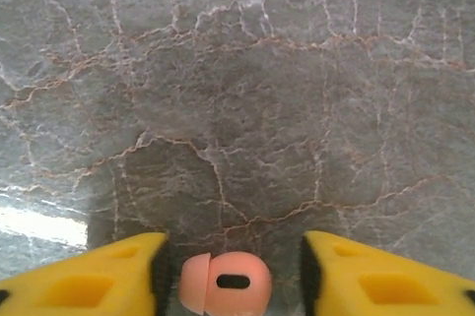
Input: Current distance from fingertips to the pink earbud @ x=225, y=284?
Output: about 0.010 m
